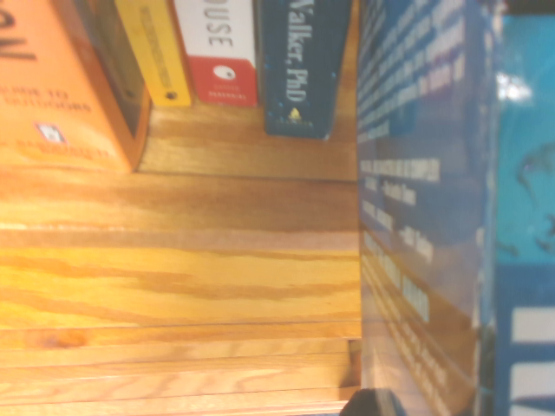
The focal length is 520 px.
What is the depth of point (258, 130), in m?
0.185
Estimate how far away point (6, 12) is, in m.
0.104
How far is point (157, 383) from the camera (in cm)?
78.6
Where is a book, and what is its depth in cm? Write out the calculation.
Position in the image: (303, 32)
Edge pixels: (261, 69), (340, 69)
Size in pixels = 340 - 261 = 79 px
Actual size ≈ 2.3 cm
Depth = focal length × actual size / size in pixels = 520 × 2.3 / 79 = 15.1 cm
